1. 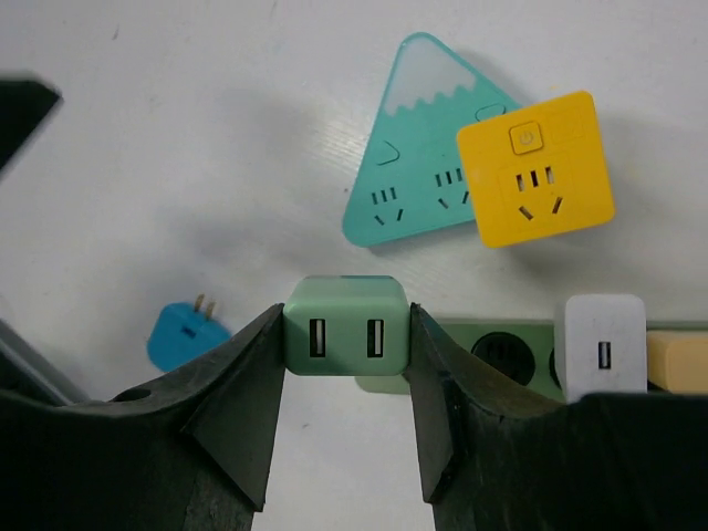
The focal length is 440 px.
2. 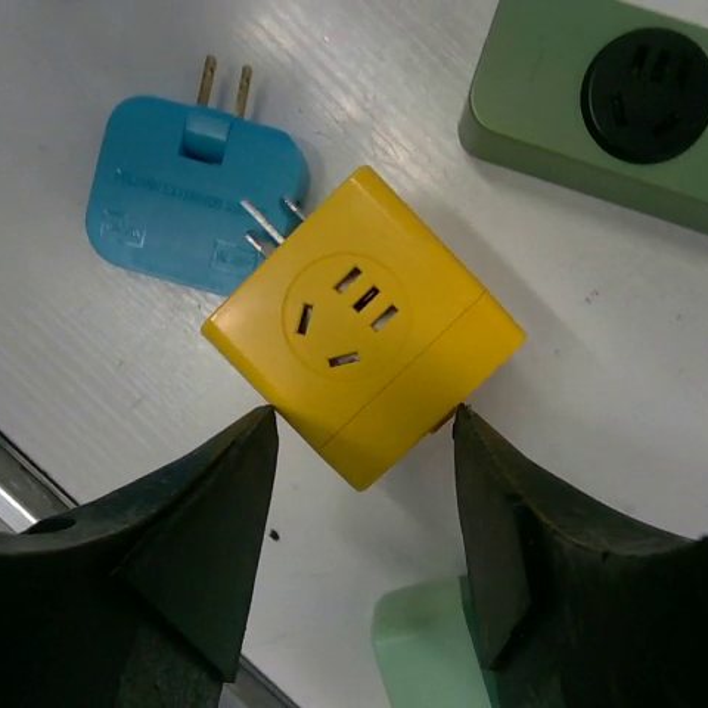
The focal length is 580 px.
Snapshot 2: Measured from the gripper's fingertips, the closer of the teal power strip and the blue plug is the blue plug.
